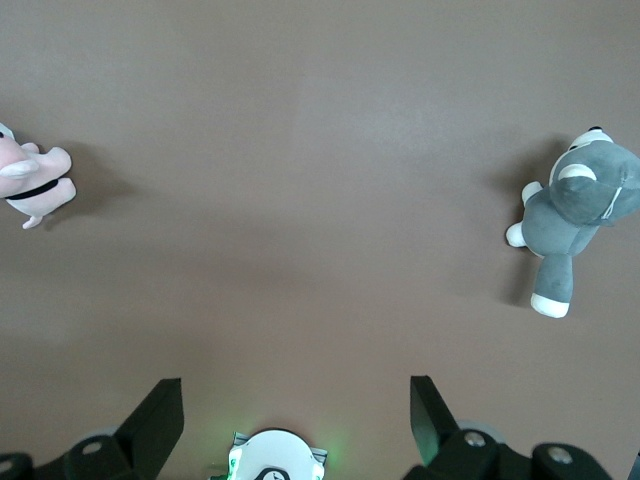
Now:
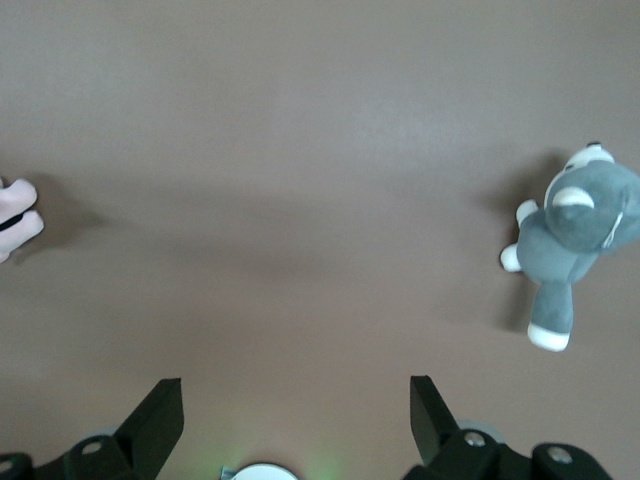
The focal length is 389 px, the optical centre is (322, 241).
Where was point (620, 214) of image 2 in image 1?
[619, 188]
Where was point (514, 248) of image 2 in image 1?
[519, 225]
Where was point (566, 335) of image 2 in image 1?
[566, 303]
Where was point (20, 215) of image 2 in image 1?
[55, 180]
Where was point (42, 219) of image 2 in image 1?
[75, 186]
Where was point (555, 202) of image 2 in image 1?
[561, 176]
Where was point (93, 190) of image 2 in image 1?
[125, 160]
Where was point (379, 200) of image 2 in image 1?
[395, 177]
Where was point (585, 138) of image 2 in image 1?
[587, 124]
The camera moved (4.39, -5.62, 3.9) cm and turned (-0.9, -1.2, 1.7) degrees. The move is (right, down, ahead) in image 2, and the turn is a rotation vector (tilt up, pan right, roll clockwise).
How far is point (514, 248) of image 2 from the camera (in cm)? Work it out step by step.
Match in image 1: (519, 225)
Lens distortion: small
Corrected for the turn = (519, 225) rotated by (0.9, 1.2, -1.7) degrees = (529, 213)
Disparity in y = 213 - 248 = -35 px
Pixels from centre = 213 - 241 = -28 px
Depth = (focal length · move down - pixels from centre · move ahead) / disparity = (389 · (-5.62) - (-28) · 3.9) / (-35) = (-2186.18 - (-109.2)) / (-35) = -2076.98 / (-35) = 59.3 cm
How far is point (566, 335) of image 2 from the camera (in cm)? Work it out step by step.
Match in image 1: (566, 303)
Lens distortion: small
Corrected for the turn = (566, 303) rotated by (0.9, 1.2, -1.7) degrees = (579, 290)
Disparity in y = 290 - 335 = -45 px
Pixels from centre = 290 - 241 = 49 px
Depth = (focal length · move down - pixels from centre · move ahead) / disparity = (389 · (-5.62) - 49 · 3.9) / (-45) = (-2186.18 - 191.1) / (-45) = -2377.28 / (-45) = 52.8 cm
